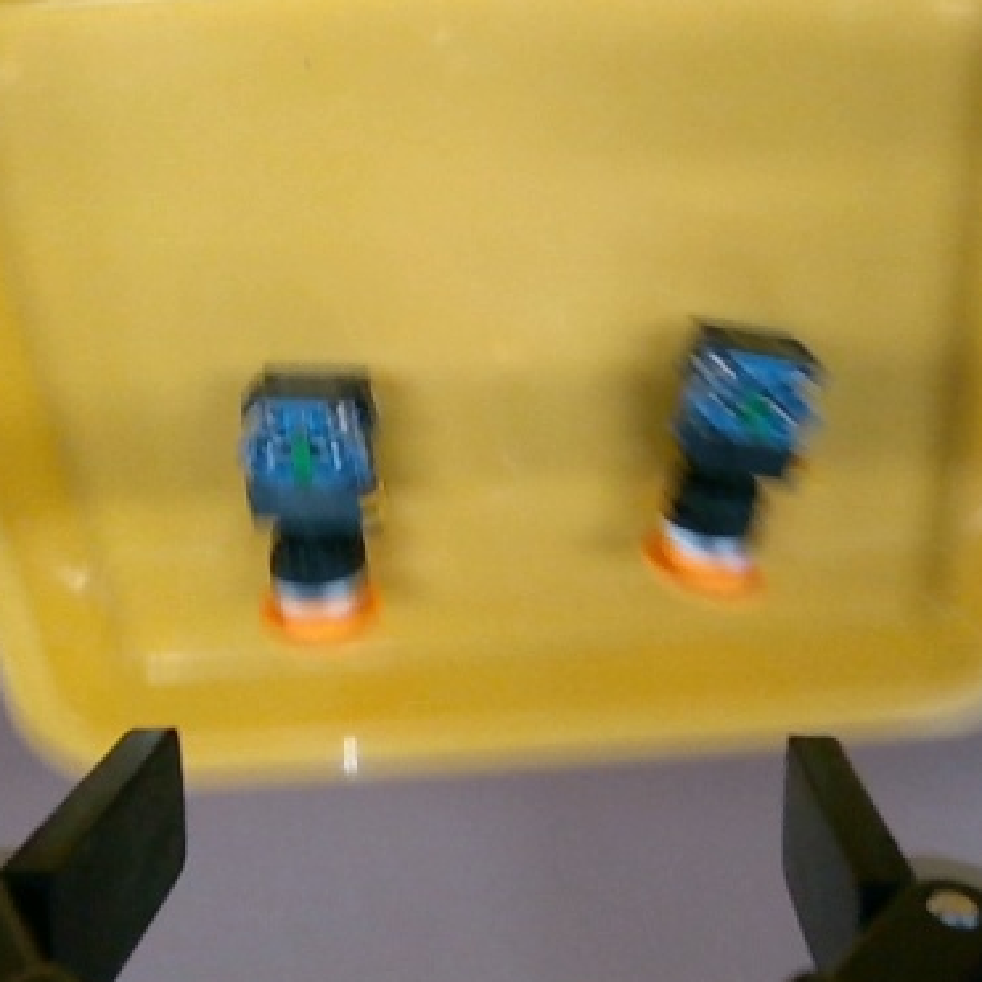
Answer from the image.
How far forward must the end effector still travel before its fingertips draw level with the yellow tray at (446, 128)? Report lengths in inches. Answer in JSON.

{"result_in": 5.4}

lateral/vertical alignment correction for the yellow tray
Report lengths in inches. Answer in JSON. Count right and up as positive.

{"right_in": -0.8, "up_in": 4.6}

